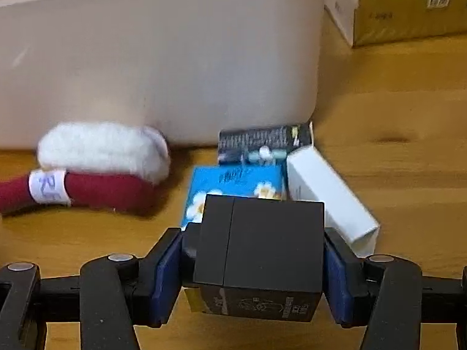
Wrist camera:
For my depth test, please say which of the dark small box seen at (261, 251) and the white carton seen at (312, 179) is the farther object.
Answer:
the white carton
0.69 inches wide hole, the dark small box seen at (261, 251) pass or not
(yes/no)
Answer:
no
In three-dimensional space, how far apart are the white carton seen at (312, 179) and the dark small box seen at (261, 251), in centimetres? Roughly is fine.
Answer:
approx. 9 centimetres
